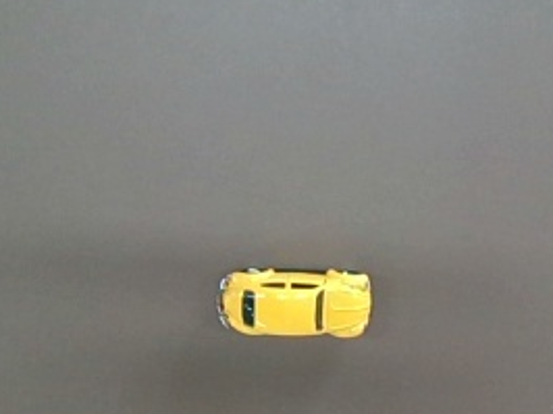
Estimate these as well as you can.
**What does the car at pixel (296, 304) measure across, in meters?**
I'd say 0.045 m.

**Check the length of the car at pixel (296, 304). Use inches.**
I'd put the car at pixel (296, 304) at 4.3 in.

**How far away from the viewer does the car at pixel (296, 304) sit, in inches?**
Around 22.1 in.

